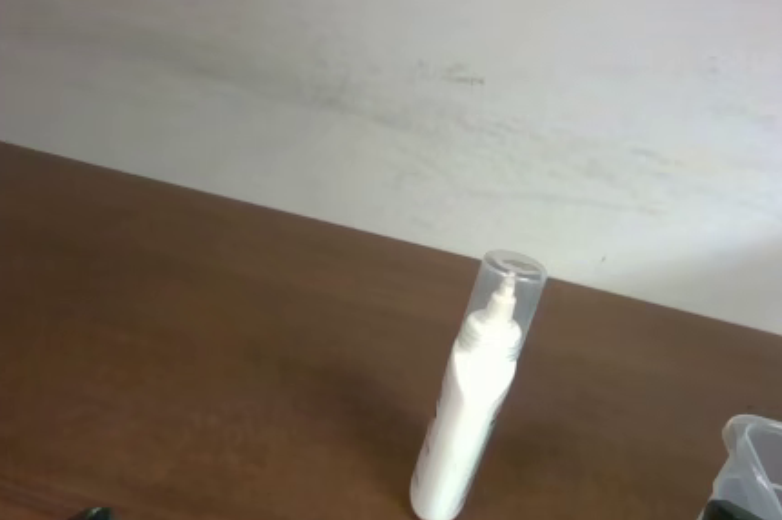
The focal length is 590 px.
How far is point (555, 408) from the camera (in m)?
0.43
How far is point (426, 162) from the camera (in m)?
0.59
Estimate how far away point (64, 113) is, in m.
0.62
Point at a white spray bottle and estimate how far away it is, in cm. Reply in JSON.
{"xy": [511, 277], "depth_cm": 25.6}
